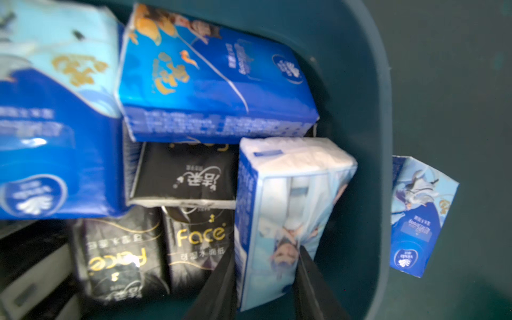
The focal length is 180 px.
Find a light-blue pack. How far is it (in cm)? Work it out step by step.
Pixel: (214, 84)
Opposite edges: (120, 72), (304, 76)
Size in the image = √((304 - 120)² + (76 - 72)²) = 184 px
Real size ≈ 7.8 cm
Distance = focal length · real size / size in the image = 180 · 7.8 / 184 = 7.6 cm
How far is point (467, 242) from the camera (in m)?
0.17
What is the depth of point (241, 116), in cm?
7.5
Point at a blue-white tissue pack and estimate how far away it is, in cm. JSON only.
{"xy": [296, 174], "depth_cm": 7.1}
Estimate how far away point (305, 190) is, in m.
0.07
